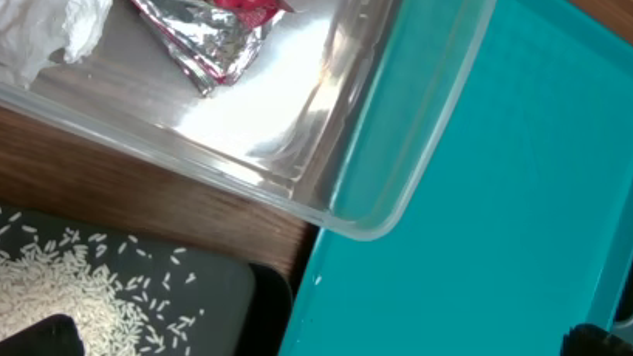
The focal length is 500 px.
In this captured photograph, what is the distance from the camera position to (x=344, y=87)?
0.33 metres

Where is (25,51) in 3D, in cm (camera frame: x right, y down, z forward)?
(-10.5, -4.6, 18.1)

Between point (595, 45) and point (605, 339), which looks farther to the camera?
point (595, 45)

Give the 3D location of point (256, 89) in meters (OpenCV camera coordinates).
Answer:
(-0.037, -0.055, 0.308)

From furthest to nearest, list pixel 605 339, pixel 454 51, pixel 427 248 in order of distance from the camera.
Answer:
pixel 427 248
pixel 454 51
pixel 605 339

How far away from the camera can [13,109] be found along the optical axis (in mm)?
267

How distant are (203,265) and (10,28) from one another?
172mm

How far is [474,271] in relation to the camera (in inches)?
15.44

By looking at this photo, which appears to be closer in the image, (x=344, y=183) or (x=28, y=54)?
(x=28, y=54)

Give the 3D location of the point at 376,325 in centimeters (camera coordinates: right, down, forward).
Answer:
(4.3, 10.6, 36.3)

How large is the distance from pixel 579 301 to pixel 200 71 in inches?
14.86

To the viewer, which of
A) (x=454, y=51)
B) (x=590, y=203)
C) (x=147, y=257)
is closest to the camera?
(x=454, y=51)

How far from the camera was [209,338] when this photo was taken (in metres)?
0.32

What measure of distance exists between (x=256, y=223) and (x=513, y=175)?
0.688 ft

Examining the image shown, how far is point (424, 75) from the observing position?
0.27 m

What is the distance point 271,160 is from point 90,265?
0.12m

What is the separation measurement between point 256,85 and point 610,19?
0.32 m

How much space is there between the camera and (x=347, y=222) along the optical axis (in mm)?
237

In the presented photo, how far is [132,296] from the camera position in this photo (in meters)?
0.29

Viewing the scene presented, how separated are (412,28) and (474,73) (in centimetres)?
7.9

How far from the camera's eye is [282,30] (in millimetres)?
310

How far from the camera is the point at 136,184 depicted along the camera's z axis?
292 mm

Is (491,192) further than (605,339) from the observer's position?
Yes
